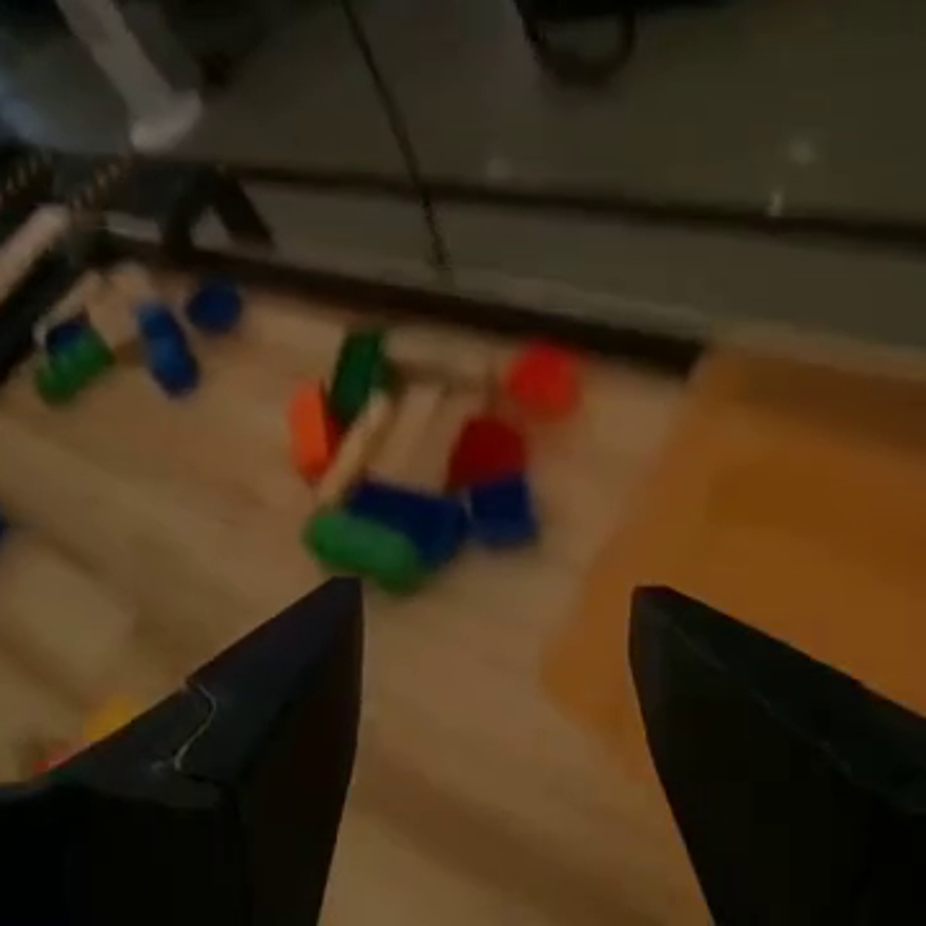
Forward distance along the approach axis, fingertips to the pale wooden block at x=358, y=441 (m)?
0.364m

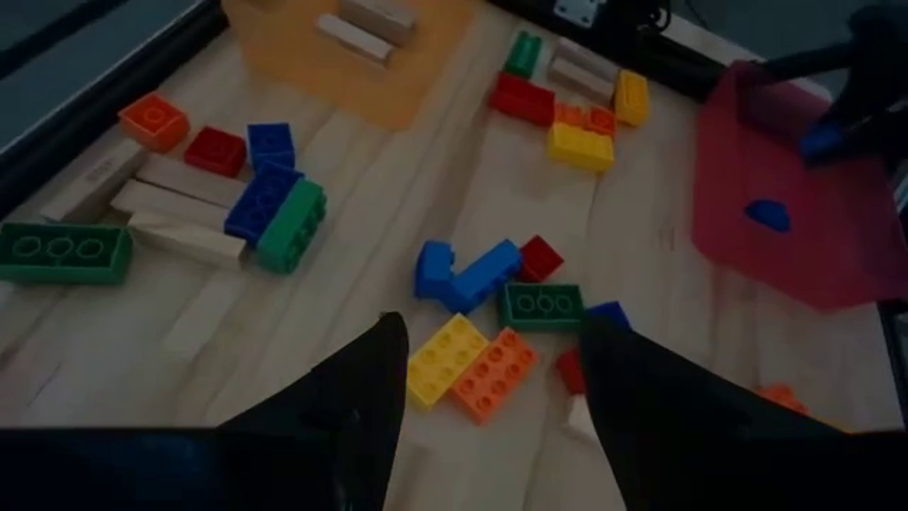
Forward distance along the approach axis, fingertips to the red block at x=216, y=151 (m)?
0.251m

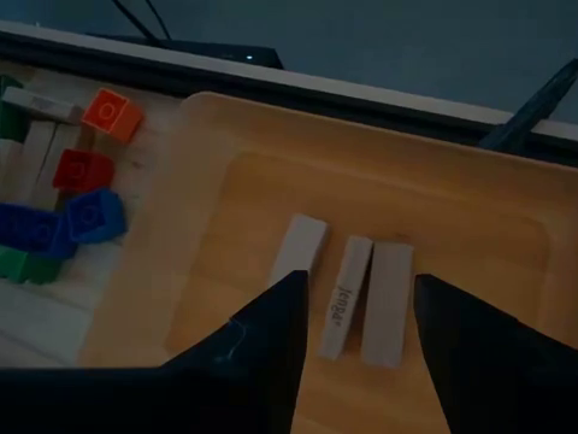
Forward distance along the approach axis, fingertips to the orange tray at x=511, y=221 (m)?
0.144m

